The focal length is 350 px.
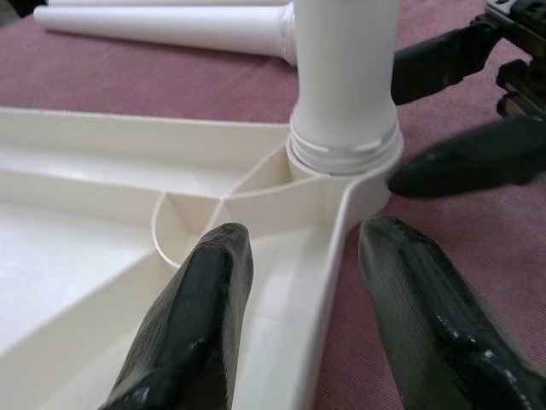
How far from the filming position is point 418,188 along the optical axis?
0.459 ft

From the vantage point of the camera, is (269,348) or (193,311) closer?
(193,311)

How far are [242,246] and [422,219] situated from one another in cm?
12.9

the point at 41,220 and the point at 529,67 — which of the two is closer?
the point at 529,67

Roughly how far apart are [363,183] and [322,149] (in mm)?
25

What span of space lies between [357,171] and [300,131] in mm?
34

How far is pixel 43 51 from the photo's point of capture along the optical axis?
18.71 inches

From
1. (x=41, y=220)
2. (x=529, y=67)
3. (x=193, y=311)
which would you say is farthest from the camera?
(x=41, y=220)

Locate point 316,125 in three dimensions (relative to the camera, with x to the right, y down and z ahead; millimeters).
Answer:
(20, -38, 163)

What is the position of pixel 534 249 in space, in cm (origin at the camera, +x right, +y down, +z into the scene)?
(12.1, 2.0, 16.1)

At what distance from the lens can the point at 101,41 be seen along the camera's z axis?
44.9cm

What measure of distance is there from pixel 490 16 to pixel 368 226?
0.513ft

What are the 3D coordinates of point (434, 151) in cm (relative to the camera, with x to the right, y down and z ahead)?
(6.1, -2.1, 13.3)

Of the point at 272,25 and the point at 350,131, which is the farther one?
the point at 272,25

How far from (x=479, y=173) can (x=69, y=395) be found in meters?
0.187

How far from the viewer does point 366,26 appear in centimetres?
12.6

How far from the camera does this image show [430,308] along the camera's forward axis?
0.061 metres

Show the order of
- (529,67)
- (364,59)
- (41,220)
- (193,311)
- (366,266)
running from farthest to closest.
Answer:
(41,220), (529,67), (364,59), (366,266), (193,311)

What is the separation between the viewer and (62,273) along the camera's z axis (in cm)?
20.1

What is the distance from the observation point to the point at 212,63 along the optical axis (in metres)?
0.348

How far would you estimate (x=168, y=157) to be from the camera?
0.239 m

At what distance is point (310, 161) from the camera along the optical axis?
0.565 feet

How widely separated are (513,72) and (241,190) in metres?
0.154
